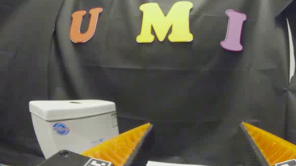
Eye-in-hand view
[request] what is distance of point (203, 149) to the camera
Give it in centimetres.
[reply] ~104.8 centimeters
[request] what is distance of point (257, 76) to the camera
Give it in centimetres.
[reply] ~86.6 centimeters
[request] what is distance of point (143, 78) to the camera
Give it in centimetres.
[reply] ~114.6 centimeters
